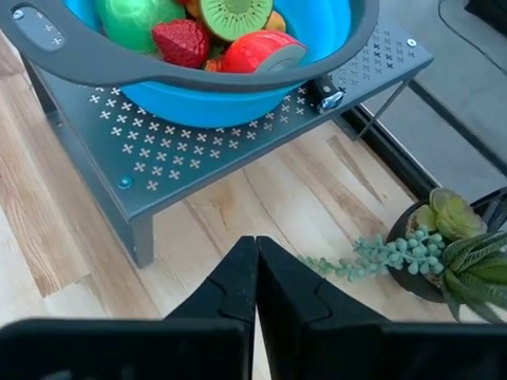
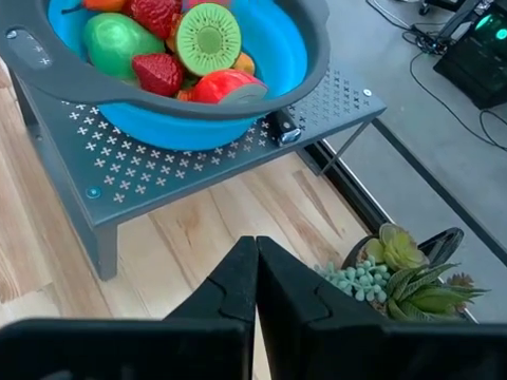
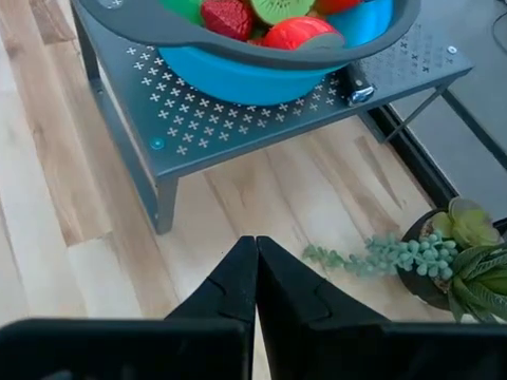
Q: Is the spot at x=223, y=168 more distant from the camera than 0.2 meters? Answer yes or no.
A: yes
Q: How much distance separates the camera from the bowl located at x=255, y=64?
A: 0.181 meters
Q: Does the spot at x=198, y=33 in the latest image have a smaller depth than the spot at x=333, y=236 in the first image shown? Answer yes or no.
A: yes
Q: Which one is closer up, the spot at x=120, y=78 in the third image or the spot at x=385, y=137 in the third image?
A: the spot at x=120, y=78 in the third image
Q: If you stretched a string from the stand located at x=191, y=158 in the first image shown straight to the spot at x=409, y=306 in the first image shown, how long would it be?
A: 0.283 meters
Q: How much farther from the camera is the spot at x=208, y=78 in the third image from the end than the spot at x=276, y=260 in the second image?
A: 0.068 meters
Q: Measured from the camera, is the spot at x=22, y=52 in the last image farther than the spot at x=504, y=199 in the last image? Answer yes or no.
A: no
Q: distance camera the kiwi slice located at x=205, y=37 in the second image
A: 0.239 meters
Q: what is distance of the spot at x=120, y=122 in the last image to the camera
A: 0.382 meters
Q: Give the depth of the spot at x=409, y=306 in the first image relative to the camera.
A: 0.366 meters
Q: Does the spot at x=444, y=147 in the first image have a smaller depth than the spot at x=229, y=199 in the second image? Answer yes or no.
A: no
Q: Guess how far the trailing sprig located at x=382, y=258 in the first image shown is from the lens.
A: 0.325 meters
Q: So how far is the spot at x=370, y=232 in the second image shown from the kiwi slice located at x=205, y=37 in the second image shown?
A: 0.332 meters
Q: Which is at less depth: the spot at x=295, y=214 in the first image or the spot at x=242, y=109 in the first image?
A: the spot at x=242, y=109 in the first image
